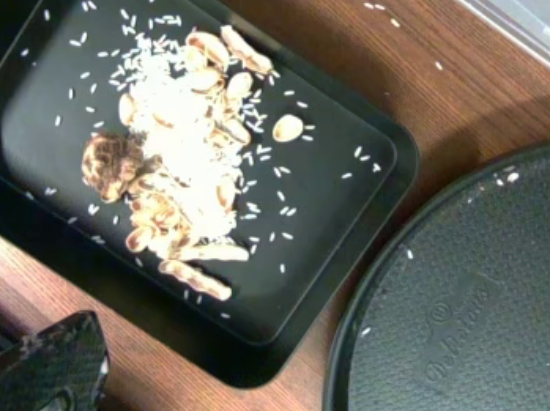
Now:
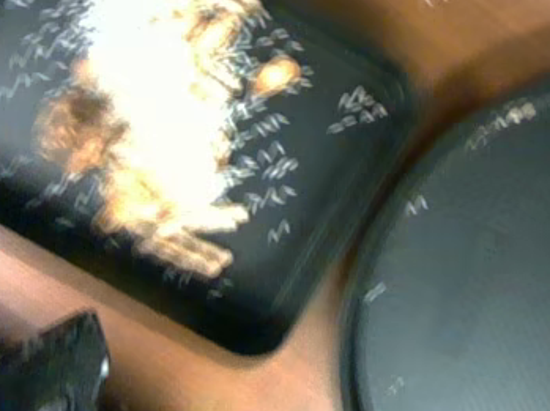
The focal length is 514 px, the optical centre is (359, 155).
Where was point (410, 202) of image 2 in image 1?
[407, 247]
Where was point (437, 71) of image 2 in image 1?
[439, 132]
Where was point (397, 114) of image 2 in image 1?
[394, 172]
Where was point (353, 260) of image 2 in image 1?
[350, 297]
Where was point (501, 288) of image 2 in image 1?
[485, 335]
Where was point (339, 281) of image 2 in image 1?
[335, 314]
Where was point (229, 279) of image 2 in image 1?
[236, 304]
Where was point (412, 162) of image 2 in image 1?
[409, 213]
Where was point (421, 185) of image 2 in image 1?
[416, 234]
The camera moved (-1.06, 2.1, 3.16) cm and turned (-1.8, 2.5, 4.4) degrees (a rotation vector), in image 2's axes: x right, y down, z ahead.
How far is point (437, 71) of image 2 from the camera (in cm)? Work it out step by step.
In image 1: (439, 132)
Lens distortion: small
With the camera's turn undone = (439, 132) rotated by (1.8, -2.5, -4.4) degrees = (414, 111)
Parallax in y = 111 - 71 = 40 px
Pixels from centre = 111 - 155 = -44 px
Depth = (focal length · move down - pixels from centre · move ahead) / parallax = (514 · 2.1 - (-44) · 3.16) / 40 = (1079.4 - (-139.04)) / 40 = 1218.44 / 40 = 30.5 cm
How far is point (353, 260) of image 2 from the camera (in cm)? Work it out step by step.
In image 1: (350, 297)
Lens distortion: small
With the camera's turn undone = (350, 297) rotated by (1.8, -2.5, -4.4) degrees = (338, 281)
Parallax in y = 281 - 260 = 21 px
Pixels from centre = 281 - 155 = 126 px
Depth = (focal length · move down - pixels from centre · move ahead) / parallax = (514 · 2.1 - 126 · 3.16) / 21 = (1079.4 - 398.16) / 21 = 681.24 / 21 = 32.4 cm
